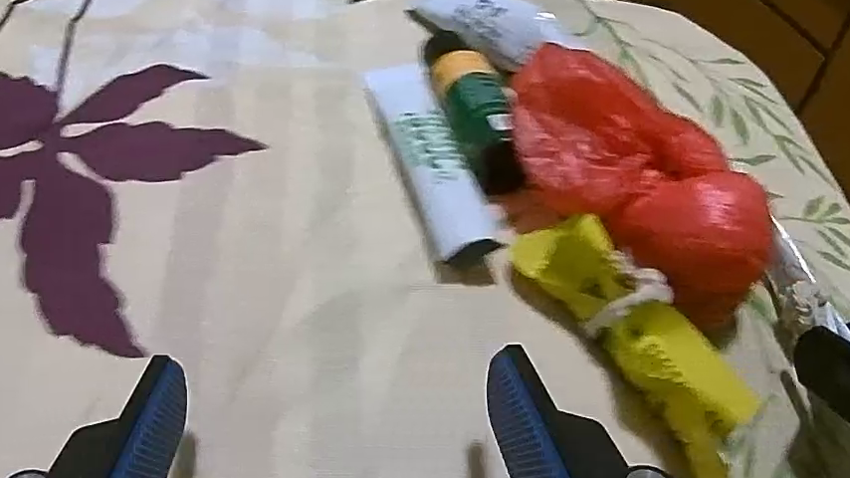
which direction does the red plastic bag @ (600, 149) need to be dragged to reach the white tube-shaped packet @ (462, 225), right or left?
Left.
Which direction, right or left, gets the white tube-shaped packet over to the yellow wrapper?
Right.
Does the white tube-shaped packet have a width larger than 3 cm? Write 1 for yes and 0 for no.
0
